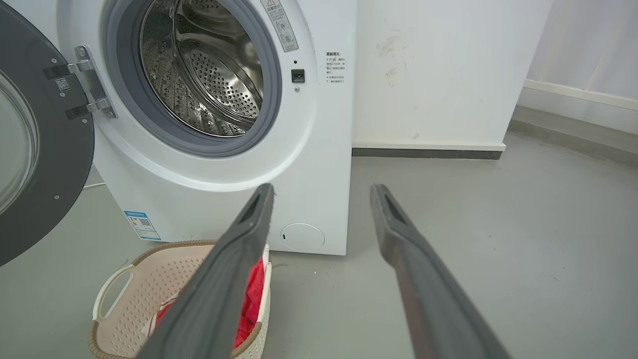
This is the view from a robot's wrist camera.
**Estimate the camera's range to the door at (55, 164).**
43.0 centimetres

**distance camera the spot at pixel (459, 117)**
100.6 centimetres

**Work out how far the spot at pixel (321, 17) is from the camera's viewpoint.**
36.0 centimetres

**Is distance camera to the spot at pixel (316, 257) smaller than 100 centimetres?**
Yep

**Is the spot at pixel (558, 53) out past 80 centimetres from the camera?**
Yep

